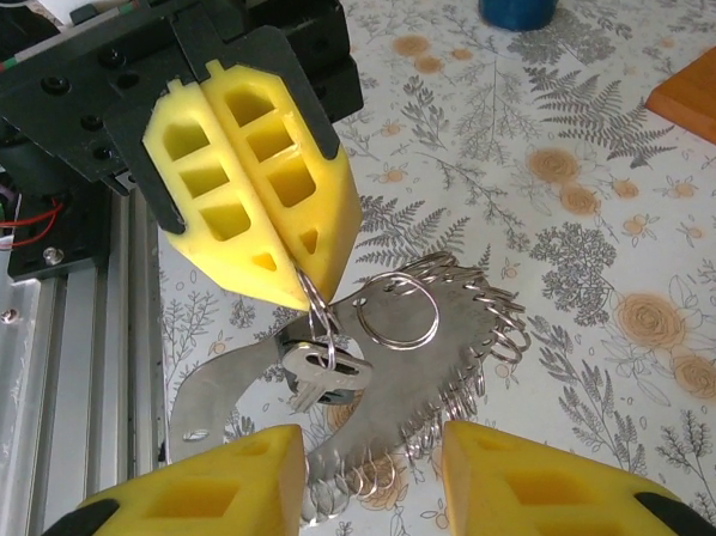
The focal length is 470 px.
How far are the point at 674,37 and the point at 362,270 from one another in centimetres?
42.3

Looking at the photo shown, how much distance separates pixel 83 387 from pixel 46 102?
0.752ft

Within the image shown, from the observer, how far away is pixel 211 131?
119 millimetres

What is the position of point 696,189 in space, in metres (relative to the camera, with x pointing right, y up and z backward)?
(0.262, 0.061, -0.352)

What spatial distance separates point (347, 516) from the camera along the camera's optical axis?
0.245 meters

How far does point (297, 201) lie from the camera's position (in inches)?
5.00

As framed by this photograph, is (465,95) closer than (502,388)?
No

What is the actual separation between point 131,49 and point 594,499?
0.145 m

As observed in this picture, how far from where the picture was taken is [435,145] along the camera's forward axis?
40.2cm

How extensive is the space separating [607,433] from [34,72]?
0.299 meters

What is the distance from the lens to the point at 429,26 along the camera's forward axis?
511 millimetres

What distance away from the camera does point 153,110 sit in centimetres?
12.1

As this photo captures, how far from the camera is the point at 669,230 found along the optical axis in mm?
333

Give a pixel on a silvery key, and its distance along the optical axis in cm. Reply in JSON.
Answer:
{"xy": [326, 371], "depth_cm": 13.4}

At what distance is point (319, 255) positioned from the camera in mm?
119

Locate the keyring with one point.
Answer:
(311, 305)

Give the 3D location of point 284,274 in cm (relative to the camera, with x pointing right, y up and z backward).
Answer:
(-1.8, -0.2, -11.7)

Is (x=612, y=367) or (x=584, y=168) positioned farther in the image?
(x=584, y=168)

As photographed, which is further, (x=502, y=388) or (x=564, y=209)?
(x=564, y=209)
